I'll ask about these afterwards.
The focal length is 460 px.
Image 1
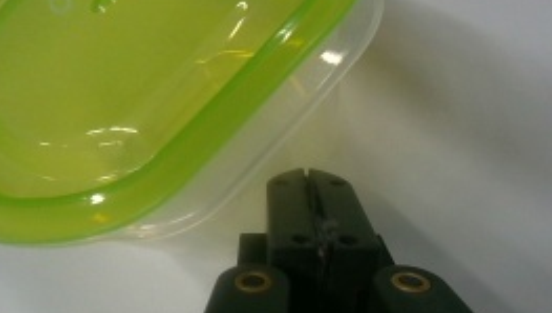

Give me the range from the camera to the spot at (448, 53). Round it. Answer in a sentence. Its depth is about 14cm.
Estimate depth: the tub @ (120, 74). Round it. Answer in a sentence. The depth is 18cm.
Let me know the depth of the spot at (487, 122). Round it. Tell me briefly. 12cm from the camera.
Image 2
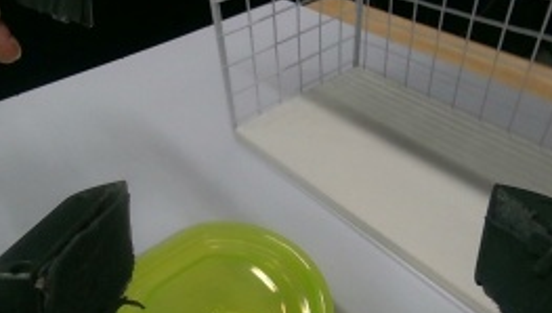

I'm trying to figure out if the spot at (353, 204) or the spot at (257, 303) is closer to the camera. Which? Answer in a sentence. Pretty sure it's the spot at (257, 303).
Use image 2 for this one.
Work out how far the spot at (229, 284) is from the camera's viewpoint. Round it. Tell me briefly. Around 22cm.
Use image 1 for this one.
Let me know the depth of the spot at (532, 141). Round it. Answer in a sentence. That's 12cm.
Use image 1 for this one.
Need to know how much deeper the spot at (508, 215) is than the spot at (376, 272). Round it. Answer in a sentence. The gap is 4cm.
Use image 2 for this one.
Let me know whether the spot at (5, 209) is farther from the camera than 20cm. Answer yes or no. Yes.
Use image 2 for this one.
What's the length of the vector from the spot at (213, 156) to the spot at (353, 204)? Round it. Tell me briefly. Roughly 14cm in a straight line.
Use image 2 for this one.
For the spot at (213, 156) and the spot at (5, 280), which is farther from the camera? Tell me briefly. the spot at (213, 156)
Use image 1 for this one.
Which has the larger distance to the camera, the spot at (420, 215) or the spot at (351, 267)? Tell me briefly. The spot at (420, 215).
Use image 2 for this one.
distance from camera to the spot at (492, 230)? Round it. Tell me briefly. Around 9cm.
